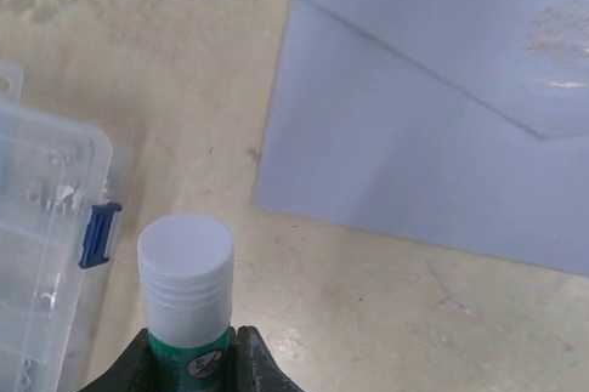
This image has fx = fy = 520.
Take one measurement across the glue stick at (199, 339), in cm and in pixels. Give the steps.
True size: about 1.9 cm
Endpoints: (149, 339), (228, 339)
Size in the image = 228 - 149 = 79 px
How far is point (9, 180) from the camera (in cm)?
21.8
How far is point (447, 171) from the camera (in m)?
0.218
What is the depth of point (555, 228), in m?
0.213
